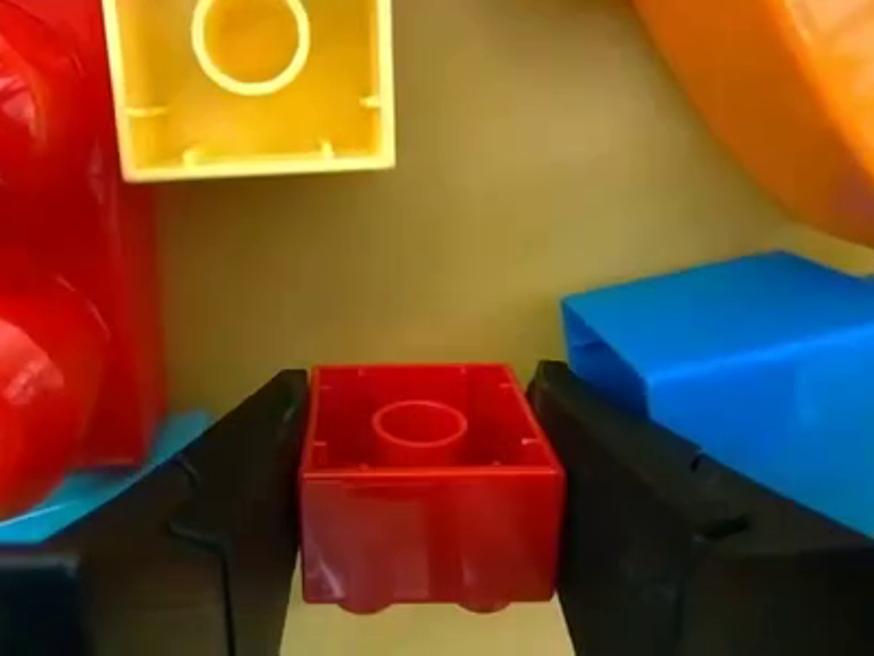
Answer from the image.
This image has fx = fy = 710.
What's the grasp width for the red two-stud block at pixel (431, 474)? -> Around 1.1 in.
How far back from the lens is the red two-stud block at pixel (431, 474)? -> Around 3.0 in.
